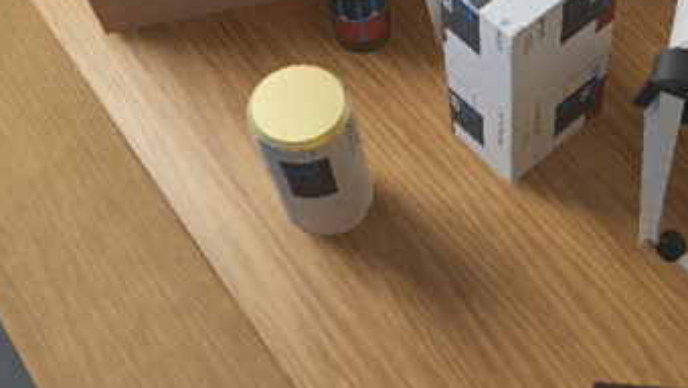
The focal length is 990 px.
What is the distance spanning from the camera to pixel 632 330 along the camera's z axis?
25.75 inches

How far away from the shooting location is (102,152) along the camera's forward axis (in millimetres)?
1687

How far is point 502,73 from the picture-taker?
621 mm

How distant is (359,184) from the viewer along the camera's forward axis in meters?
0.69

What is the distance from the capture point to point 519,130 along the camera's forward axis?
0.67 meters

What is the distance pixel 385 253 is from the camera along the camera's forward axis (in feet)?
2.34

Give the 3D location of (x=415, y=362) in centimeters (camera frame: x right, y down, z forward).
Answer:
(4.9, 11.4, 66.7)

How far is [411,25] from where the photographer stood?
81.5cm

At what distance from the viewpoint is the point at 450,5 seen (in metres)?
0.62

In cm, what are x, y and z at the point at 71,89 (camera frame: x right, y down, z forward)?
(-44.5, -17.3, 176.2)

